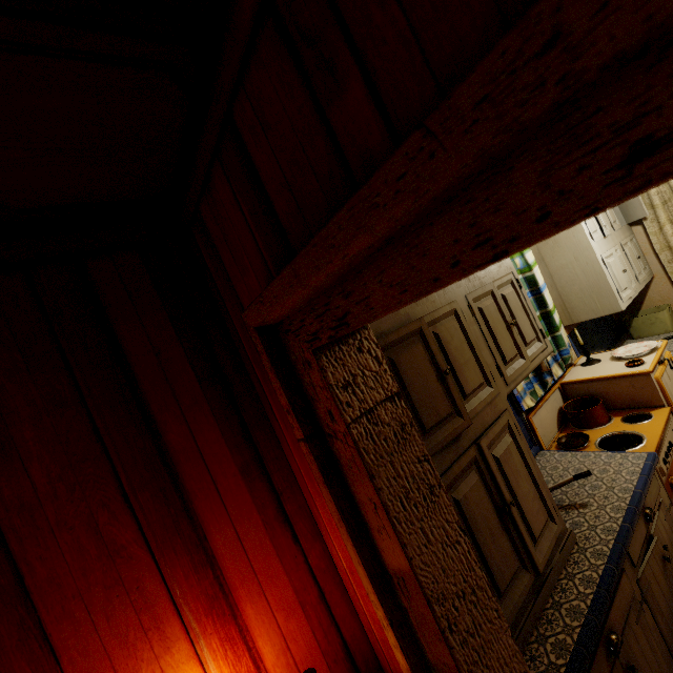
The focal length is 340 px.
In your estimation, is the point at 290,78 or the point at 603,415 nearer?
the point at 290,78

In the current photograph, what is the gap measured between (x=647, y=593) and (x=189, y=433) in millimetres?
2096

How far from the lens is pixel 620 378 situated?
244 centimetres

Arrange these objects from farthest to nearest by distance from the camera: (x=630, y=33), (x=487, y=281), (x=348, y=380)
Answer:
(x=487, y=281) → (x=348, y=380) → (x=630, y=33)

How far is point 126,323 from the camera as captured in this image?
128 centimetres

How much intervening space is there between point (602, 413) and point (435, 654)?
7.38 feet

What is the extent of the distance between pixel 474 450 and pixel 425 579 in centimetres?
60

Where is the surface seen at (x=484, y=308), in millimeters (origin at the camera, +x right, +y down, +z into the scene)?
(728, -137, 1659)

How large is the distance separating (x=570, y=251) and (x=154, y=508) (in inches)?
137

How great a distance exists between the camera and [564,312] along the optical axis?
3143mm

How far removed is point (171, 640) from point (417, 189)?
1519 millimetres

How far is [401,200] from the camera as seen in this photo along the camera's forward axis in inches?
18.6

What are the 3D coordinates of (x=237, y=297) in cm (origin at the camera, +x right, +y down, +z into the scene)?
(-38, -15, 130)

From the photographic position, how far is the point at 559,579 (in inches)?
55.7

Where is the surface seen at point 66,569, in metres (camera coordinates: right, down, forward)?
(-0.82, 0.71, 1.03)

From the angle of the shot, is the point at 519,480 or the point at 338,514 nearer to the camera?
the point at 338,514

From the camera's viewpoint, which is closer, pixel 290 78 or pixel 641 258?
pixel 290 78

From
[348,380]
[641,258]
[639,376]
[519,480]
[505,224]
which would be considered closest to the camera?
[505,224]

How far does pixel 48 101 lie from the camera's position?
809 mm

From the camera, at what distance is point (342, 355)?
0.94 meters

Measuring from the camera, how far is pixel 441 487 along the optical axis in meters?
1.00

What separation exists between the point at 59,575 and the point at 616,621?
196cm

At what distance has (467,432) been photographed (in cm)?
138
